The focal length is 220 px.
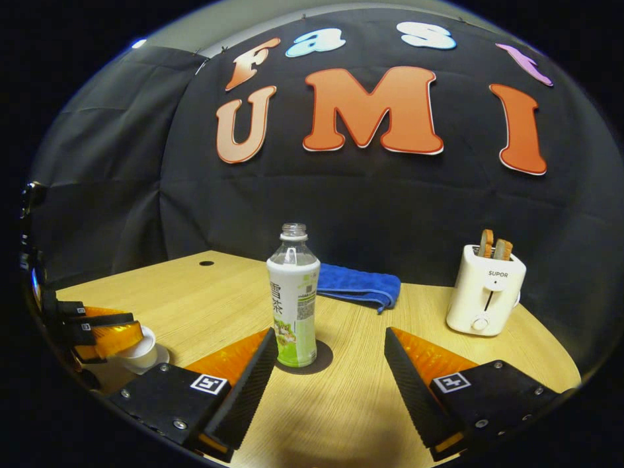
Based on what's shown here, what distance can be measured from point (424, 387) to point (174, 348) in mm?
359

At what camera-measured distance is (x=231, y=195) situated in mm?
698

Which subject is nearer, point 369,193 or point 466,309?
point 466,309

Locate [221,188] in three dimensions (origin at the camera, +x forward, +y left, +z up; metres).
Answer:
(0.707, 0.333, 0.190)

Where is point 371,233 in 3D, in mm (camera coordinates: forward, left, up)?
(556, -161, 1)

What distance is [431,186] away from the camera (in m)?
0.473

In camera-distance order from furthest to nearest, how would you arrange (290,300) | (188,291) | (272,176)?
(272,176), (188,291), (290,300)

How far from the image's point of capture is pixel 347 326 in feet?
1.161

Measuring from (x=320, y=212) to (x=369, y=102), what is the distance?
38.7 centimetres

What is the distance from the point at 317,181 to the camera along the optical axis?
1.888 ft

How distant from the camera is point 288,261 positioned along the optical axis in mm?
203

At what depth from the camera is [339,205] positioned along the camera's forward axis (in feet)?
1.876

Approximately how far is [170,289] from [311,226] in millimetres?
445

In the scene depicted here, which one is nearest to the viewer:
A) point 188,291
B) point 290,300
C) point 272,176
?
point 290,300

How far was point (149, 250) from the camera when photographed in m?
0.765

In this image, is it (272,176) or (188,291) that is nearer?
(188,291)

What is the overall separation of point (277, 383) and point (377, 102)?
2.342ft

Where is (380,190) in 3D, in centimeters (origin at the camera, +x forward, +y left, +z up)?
(52.5, -17.8, 13.0)

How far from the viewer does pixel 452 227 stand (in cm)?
47.3

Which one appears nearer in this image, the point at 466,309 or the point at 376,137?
the point at 466,309

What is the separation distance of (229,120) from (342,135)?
43.6 cm

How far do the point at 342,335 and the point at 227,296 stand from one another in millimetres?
285

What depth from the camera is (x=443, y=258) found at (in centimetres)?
49.5
